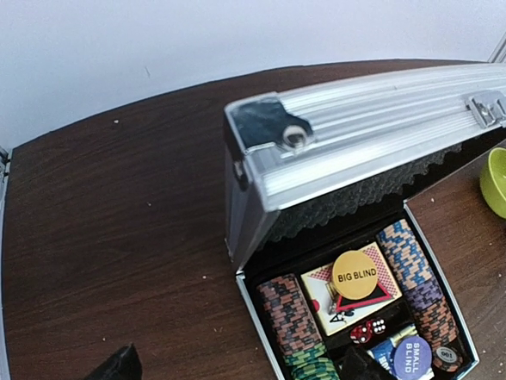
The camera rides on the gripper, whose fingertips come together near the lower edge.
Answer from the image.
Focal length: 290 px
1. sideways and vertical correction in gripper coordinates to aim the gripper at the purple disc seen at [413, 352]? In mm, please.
right: 170 mm, down: 130 mm
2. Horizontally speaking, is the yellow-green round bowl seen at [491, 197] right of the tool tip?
yes
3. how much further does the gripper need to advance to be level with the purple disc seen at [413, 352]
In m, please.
roughly 0.091 m
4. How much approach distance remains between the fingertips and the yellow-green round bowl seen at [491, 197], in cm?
roughly 22.2 cm
